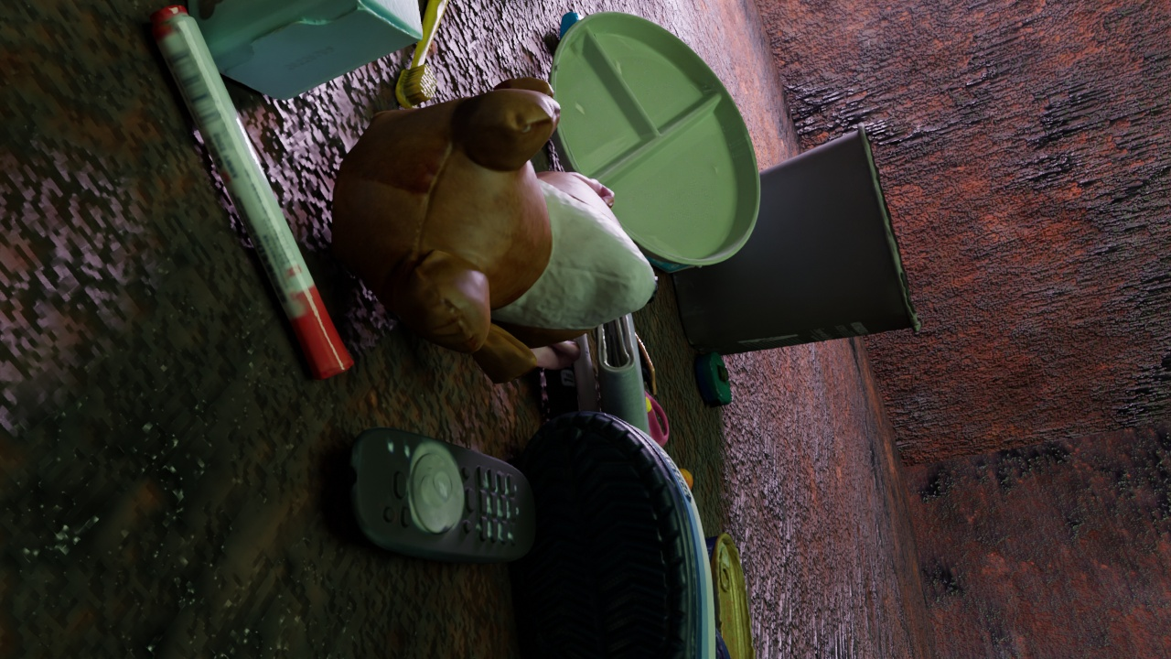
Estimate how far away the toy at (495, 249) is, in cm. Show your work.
Endpoints: (404, 109), (560, 368)
Physical size: about 15.1 cm
Size in the image = sqrt((560 - 404)^2 + (368 - 109)^2) = 302 px
Focal length: about 840 px
Depth = focal length * physical size / size in the image = 840 * 15.1 / 302 = 42.0 cm
